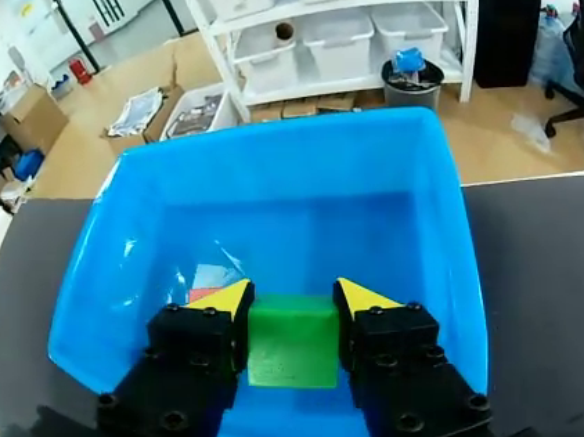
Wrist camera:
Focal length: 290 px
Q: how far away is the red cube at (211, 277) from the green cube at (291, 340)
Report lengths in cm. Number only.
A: 11.6
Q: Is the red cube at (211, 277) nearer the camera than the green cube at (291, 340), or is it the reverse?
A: green cube
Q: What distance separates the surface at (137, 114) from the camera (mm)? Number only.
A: 1329
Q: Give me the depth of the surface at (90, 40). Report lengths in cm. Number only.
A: 251.1
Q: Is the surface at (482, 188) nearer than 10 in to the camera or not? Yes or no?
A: Yes
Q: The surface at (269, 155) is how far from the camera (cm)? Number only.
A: 18.1
